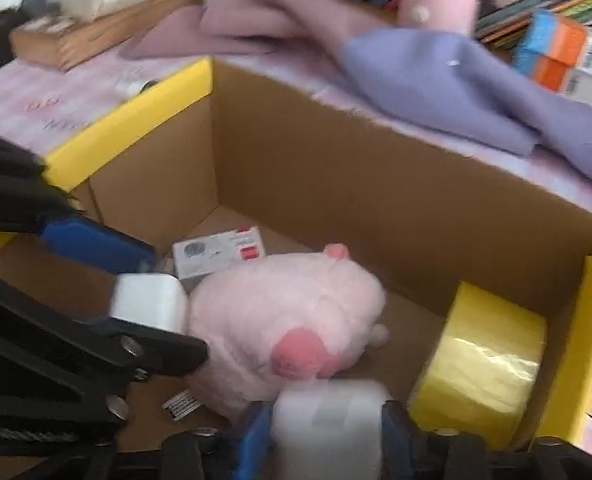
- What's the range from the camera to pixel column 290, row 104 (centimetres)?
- The depth is 24.3 centimetres.
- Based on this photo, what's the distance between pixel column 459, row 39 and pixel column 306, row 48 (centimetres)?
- Estimated: 16.9 centimetres.
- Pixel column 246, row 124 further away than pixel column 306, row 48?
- No.
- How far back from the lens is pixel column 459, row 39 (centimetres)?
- I'd say 39.7 centimetres.
